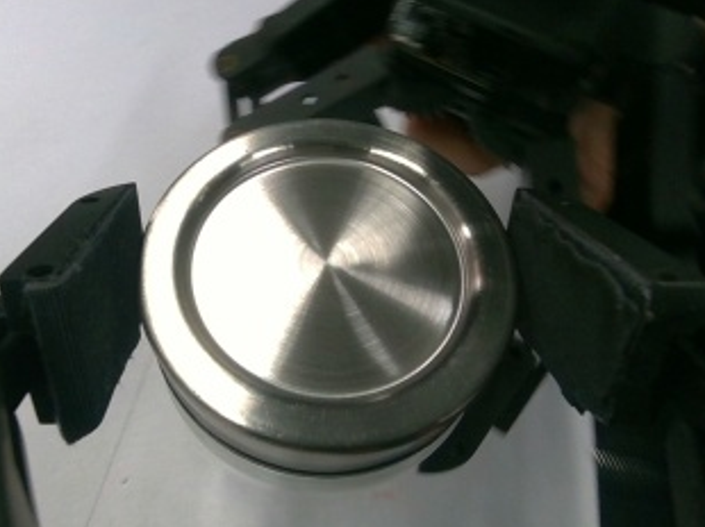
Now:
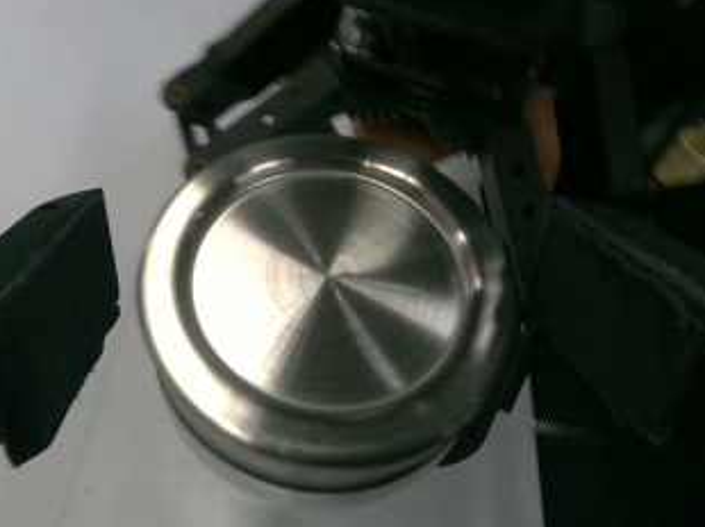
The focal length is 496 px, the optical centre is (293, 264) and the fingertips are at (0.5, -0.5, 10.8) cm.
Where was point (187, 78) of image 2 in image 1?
[239, 48]
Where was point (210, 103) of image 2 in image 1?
[259, 76]
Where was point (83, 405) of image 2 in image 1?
[124, 391]
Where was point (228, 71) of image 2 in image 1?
[279, 46]
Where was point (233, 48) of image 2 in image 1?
[286, 23]
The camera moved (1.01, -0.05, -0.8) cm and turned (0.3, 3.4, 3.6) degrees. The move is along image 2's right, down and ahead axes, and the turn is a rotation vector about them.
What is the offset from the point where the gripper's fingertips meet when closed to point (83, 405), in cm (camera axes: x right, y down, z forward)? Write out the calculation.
Same point in image 1: (124, 391)
Lens distortion: small, but the parallax is too slight for a reliable depth
Estimated depth: about 22.3 cm
Right of the camera: about -9.6 cm
Down from the camera: about 6.4 cm
From the fingertips = (right, down, depth) - fingertips = (-9.6, 6.4, 22.3) - (0.5, -0.5, 10.8) = (-10.1, 6.9, 11.5) cm
Between the fingers? no
